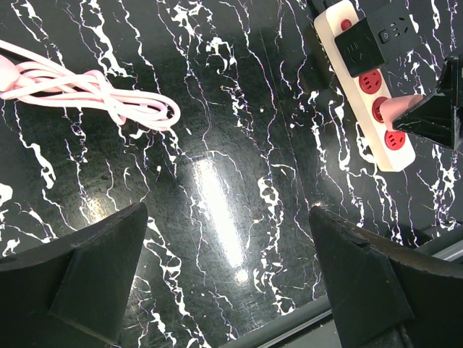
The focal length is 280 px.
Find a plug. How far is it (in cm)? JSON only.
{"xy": [385, 35], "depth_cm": 31.6}
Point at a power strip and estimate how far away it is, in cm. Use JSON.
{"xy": [367, 90], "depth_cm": 38.5}
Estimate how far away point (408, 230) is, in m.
0.46
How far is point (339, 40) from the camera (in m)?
0.36
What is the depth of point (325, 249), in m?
0.13
